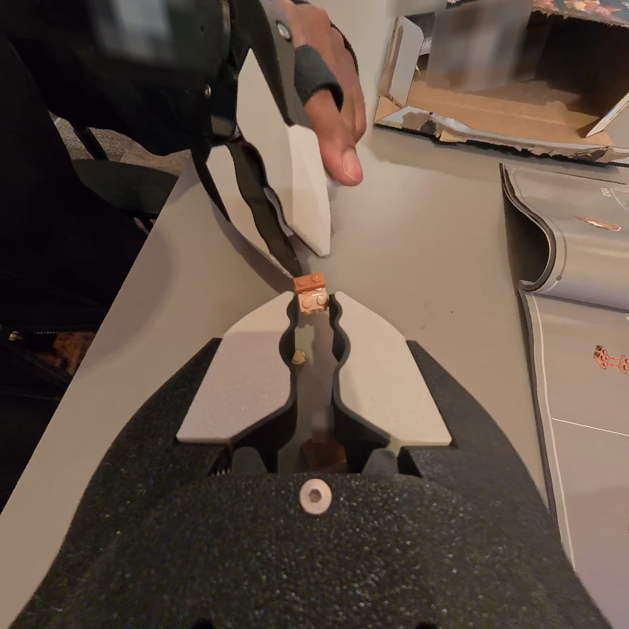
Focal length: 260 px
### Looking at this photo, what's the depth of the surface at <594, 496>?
14.8 cm

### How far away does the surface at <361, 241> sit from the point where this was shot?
22.3 cm

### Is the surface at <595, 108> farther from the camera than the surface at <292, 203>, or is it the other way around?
the surface at <595, 108>

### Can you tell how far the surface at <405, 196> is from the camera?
24.7 cm

